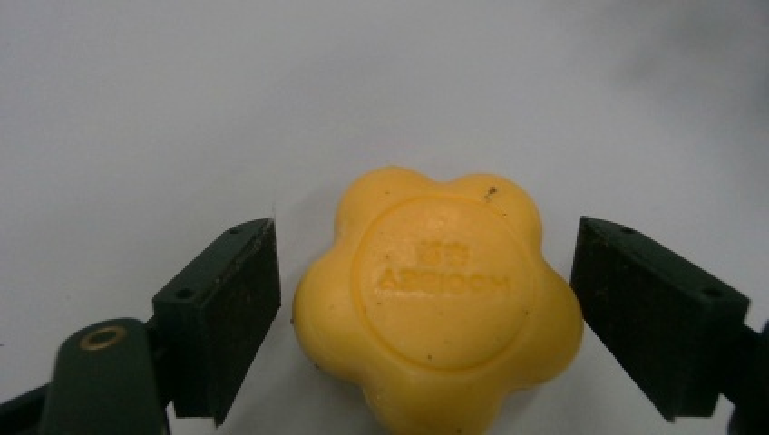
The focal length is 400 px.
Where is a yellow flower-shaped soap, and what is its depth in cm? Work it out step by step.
Pixel: (439, 316)
Opposite edges: (343, 200), (529, 386)
Apparent span = sqrt((529 - 343)^2 + (386 - 200)^2) = 263 px
Physical span: about 5.7 cm
Distance from the camera = focal length * physical span / apparent span = 400 * 5.7 / 263 = 8.7 cm
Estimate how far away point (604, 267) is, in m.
0.083
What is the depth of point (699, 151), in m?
0.142
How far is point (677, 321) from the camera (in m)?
0.065
